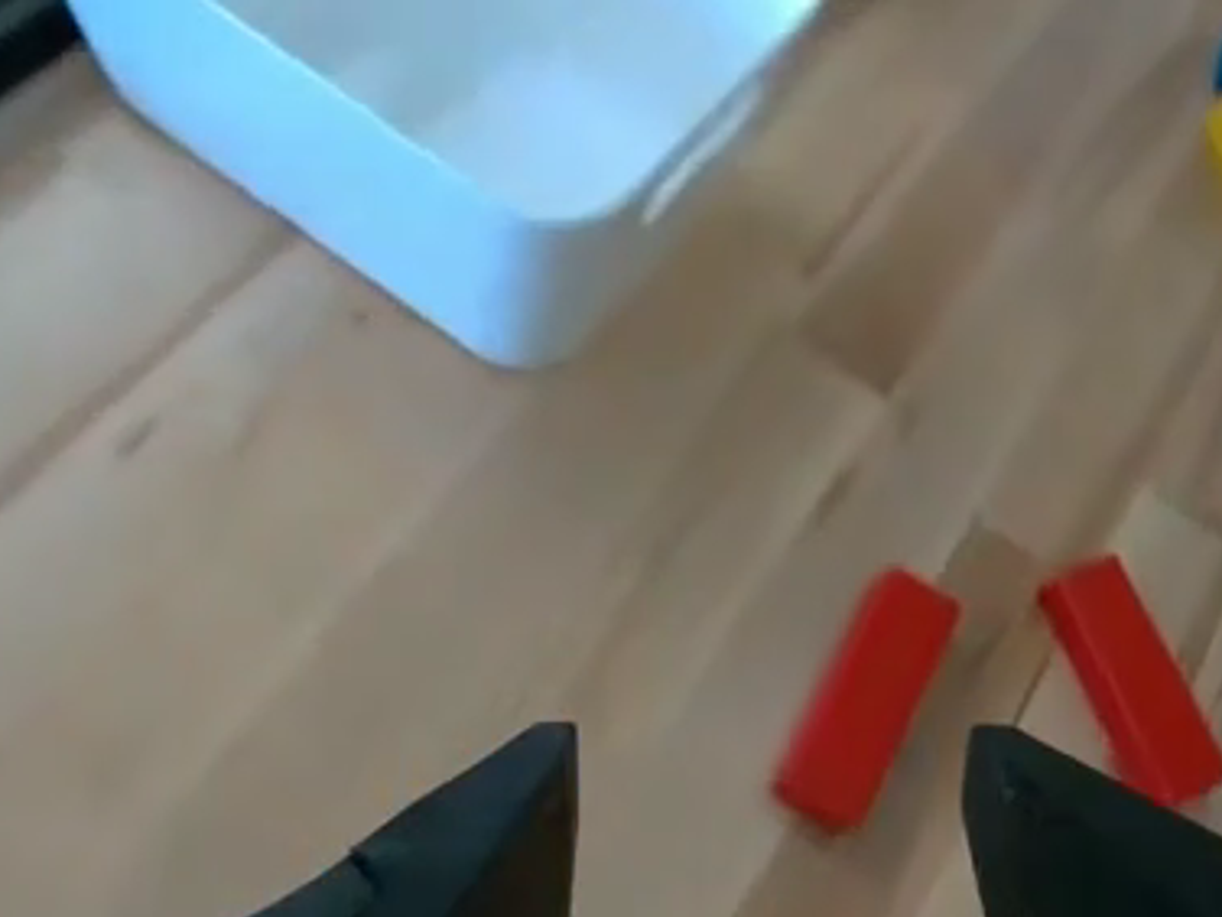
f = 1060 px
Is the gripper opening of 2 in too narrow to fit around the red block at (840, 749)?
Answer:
no
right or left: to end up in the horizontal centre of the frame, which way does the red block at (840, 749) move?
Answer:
left
